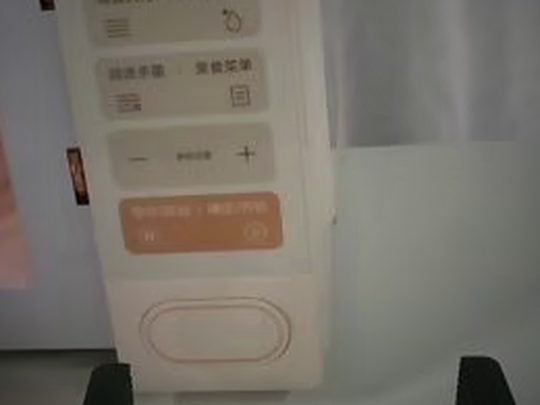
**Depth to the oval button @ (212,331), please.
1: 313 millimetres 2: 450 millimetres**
1

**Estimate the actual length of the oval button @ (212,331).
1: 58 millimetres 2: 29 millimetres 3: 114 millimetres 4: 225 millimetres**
1

